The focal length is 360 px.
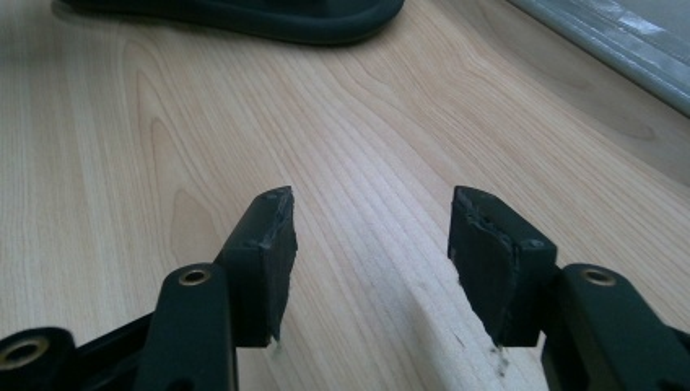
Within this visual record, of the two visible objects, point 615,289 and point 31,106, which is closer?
point 615,289

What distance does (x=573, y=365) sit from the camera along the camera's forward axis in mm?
63

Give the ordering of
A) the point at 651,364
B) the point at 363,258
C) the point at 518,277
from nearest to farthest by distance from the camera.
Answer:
the point at 651,364 < the point at 518,277 < the point at 363,258

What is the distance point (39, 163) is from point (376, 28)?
21.5cm

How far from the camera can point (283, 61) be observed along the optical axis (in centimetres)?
22.9

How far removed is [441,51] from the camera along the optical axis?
0.723 feet

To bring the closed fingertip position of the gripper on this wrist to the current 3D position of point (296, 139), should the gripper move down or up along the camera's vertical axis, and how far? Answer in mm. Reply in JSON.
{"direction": "up", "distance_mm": 37}

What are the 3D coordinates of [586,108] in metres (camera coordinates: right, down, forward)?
(0.130, -0.047, 0.189)

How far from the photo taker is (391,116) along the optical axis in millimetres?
198

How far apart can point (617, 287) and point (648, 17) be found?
23.7 cm

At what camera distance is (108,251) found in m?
0.171

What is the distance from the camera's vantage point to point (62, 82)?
0.238 m

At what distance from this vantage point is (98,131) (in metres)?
0.212

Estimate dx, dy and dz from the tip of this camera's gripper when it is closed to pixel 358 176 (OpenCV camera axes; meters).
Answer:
(-0.001, -0.016, 0.067)

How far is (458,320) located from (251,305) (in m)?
0.099

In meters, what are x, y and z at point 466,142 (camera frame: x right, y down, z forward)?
(0.064, -0.027, 0.185)

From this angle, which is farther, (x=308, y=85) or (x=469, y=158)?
(x=308, y=85)

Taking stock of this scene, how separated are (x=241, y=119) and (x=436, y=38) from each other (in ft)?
0.440

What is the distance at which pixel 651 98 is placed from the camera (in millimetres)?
188

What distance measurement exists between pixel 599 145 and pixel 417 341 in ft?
0.442

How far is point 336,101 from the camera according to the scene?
207 mm

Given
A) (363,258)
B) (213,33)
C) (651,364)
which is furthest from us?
(213,33)

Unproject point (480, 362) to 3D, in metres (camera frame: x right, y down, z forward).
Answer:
(0.052, 0.064, 0.134)

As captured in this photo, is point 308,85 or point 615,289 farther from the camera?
point 308,85

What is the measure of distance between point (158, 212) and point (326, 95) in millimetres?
112

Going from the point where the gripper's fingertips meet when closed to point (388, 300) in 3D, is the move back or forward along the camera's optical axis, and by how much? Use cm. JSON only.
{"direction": "forward", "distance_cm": 3.6}

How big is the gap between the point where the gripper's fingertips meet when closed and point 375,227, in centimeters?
5.4
